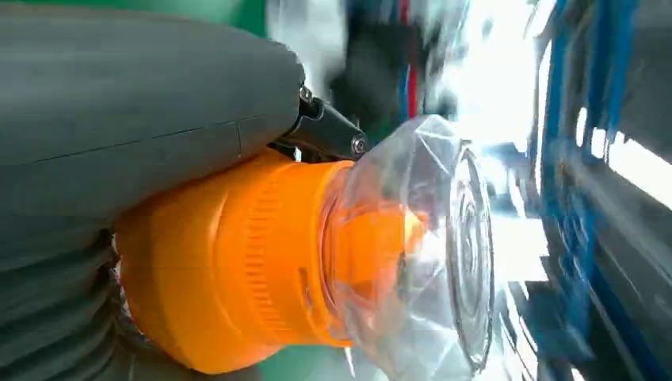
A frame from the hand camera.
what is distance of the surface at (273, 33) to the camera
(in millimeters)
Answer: About 707 millimeters.
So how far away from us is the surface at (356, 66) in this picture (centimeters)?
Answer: About 97.1 centimeters.
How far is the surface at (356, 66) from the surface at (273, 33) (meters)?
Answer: About 0.324 meters.
